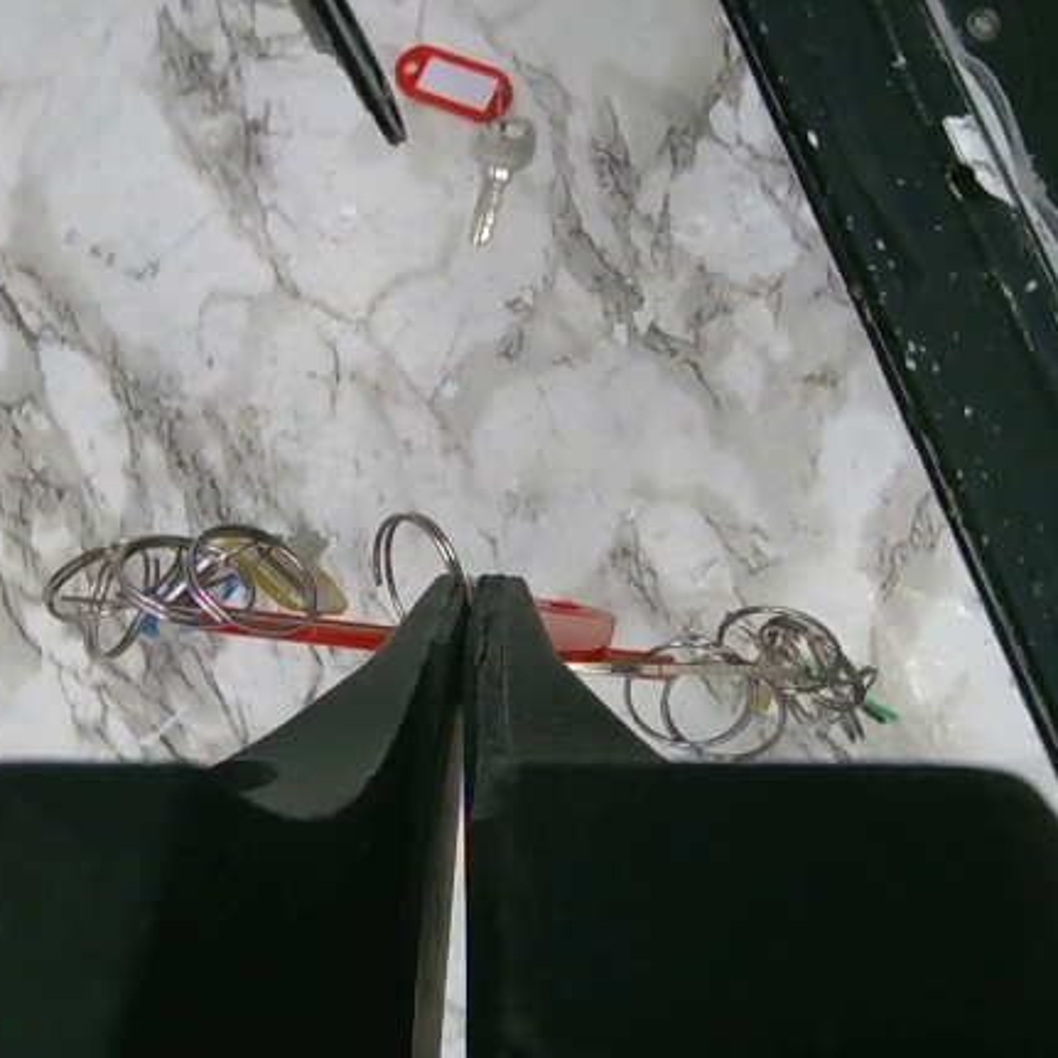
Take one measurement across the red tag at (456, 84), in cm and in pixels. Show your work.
Real span ≈ 4.8 cm
Edge pixels: (399, 64), (510, 103)
Apparent span = √((510 - 399)² + (103 - 64)²) = 118 px
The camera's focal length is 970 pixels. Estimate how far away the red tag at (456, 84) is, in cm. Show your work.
Distance = focal length · real span / apparent span = 970 · 4.8 / 118 = 39.5 cm
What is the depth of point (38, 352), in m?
0.382
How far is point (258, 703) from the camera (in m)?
0.362
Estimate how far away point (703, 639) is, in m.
0.349
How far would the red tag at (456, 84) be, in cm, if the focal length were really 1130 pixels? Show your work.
Distance = focal length · real span / apparent span = 1130 · 4.8 / 118 = 46.0 cm
